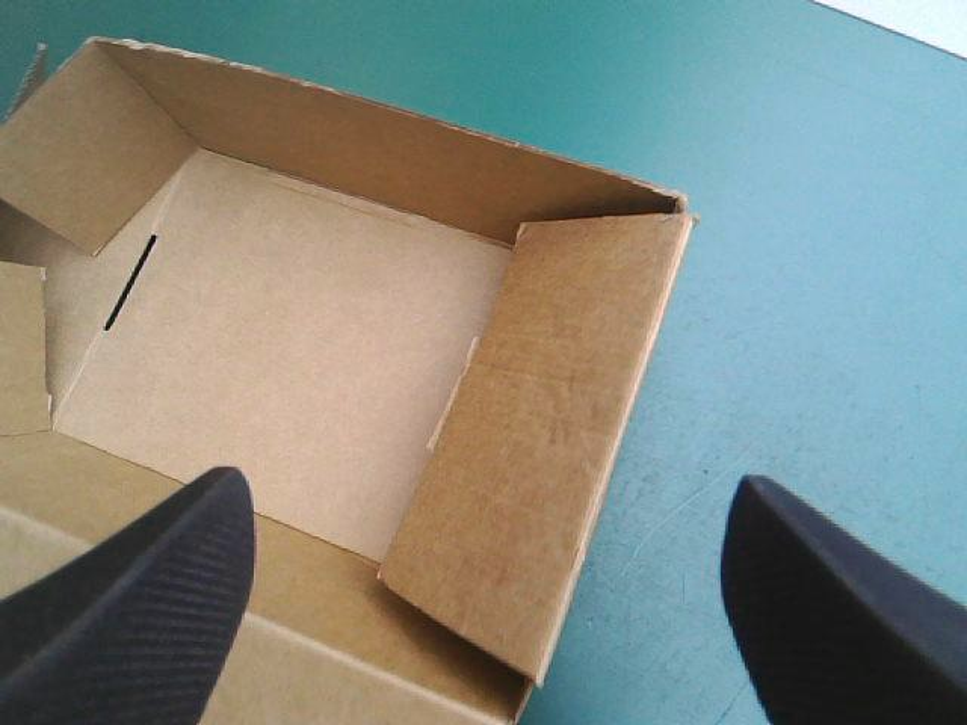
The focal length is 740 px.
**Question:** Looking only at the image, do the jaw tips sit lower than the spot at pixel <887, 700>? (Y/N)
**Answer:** N.

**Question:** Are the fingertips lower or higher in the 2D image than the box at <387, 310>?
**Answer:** Lower.

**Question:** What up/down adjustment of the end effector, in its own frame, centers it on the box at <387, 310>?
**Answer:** Down by 0.062 m.

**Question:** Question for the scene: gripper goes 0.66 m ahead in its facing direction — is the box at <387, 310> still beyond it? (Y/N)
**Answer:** N.

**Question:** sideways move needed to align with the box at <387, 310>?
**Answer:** Left by 0.054 m.

